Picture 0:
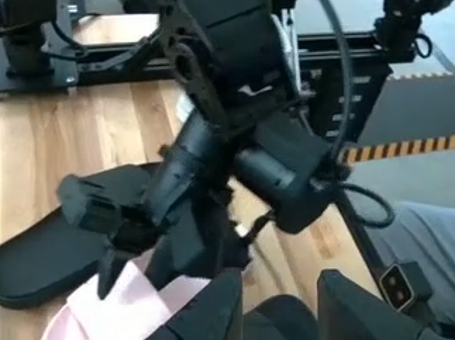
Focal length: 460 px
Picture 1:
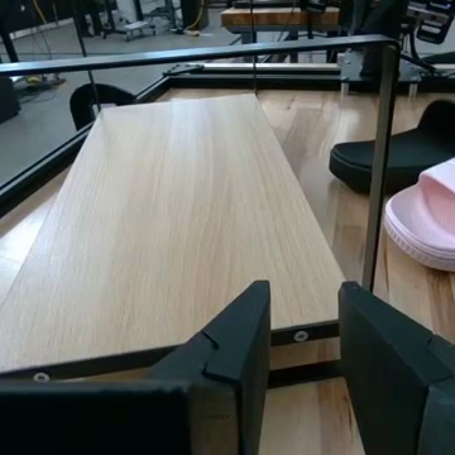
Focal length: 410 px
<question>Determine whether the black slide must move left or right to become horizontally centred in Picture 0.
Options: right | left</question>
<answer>right</answer>
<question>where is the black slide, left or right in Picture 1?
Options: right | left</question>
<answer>right</answer>
